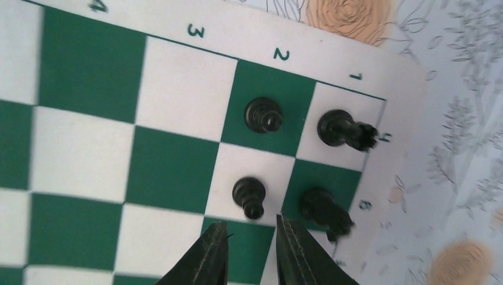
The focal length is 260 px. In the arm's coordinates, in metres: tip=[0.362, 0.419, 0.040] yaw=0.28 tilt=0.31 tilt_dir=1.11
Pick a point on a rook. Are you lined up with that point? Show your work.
Rook: pixel (344, 129)
Going straight down, the gripper lands at: (249, 213)
Error right in the picture ≈ 0.041 m
Error up in the picture ≈ 0.036 m
Picture right, in the arm's axes = (cos(yaw), sin(yaw)) = (cos(0.28), sin(0.28)) = (0.961, 0.276)
Picture up, in the arm's axes = (-sin(yaw), cos(yaw)) = (-0.276, 0.961)
Move = error right × picture right + error up × picture up = 0.041 × (0.961, 0.276) + 0.036 × (-0.276, 0.961) = (0.029, 0.046) m
Goal = tip + move = (0.362, 0.419) + (0.029, 0.046) = (0.391, 0.465) m
Distance to move = √(0.029² + 0.046²) = 0.054 m
Lined up (within 0.02 m)? 0.054 ≥ 0.02, so no
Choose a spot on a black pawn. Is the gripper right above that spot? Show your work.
Black pawn: pixel (249, 196)
Going straight down, the gripper lands at: (249, 213)
Error right in the picture ≈ 0.002 m
Error up in the picture ≈ 0.006 m
Picture right, in the arm's axes = (cos(yaw), sin(yaw)) = (cos(0.28), sin(0.28)) = (0.961, 0.276)
Picture up, in the arm's axes = (-sin(yaw), cos(yaw)) = (-0.276, 0.961)
Move = error right × picture right + error up × picture up = 0.002 × (0.961, 0.276) + 0.006 × (-0.276, 0.961) = (0.000, 0.006) m
Goal = tip + move = (0.362, 0.419) + (0.000, 0.006) = (0.362, 0.425) m
Distance to move = √(0.000² + 0.006²) = 0.006 m
Lined up (within 0.02 m)? 0.006 < 0.02, so yes
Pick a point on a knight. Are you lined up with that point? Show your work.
Knight: pixel (323, 211)
Going straight down, the gripper lands at: (249, 213)
Error right in the picture ≈ 0.032 m
Error up in the picture ≈ 0.000 m
Picture right, in the arm's axes = (cos(yaw), sin(yaw)) = (cos(0.28), sin(0.28)) = (0.961, 0.276)
Picture up, in the arm's axes = (-sin(yaw), cos(yaw)) = (-0.276, 0.961)
Move = error right × picture right + error up × picture up = 0.032 × (0.961, 0.276) + 0.000 × (-0.276, 0.961) = (0.031, 0.009) m
Goal = tip + move = (0.362, 0.419) + (0.031, 0.009) = (0.393, 0.428) m
Distance to move = √(0.031² + 0.009²) = 0.032 m
Lined up (within 0.02 m)? 0.032 ≥ 0.02, so no
